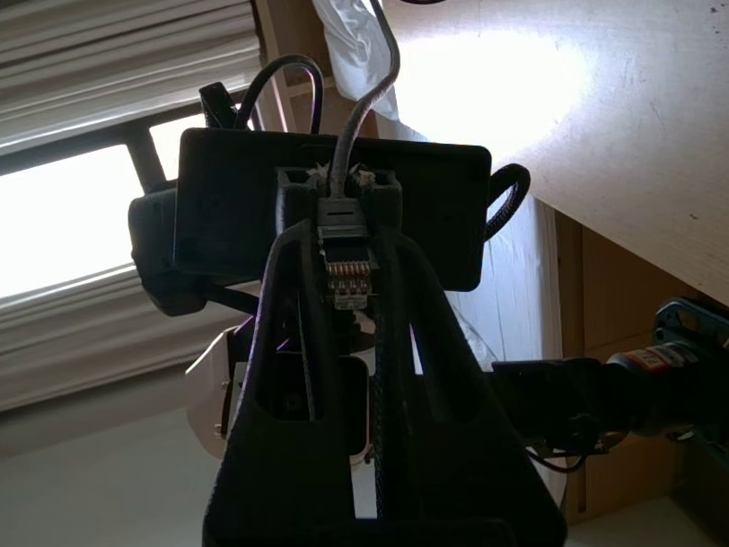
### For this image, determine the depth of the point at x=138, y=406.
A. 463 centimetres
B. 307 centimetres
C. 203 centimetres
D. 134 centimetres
B. 307 centimetres

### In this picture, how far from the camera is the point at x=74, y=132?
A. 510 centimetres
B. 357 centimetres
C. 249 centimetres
C. 249 centimetres

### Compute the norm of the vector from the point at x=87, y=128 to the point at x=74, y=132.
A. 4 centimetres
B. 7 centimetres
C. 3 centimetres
B. 7 centimetres

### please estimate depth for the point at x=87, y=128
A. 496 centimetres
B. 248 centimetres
B. 248 centimetres

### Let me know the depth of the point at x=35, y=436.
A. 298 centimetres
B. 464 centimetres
A. 298 centimetres

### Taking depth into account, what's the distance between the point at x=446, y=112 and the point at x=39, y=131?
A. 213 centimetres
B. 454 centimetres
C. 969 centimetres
A. 213 centimetres

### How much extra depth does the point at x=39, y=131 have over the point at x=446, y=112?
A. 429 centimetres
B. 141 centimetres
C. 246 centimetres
B. 141 centimetres

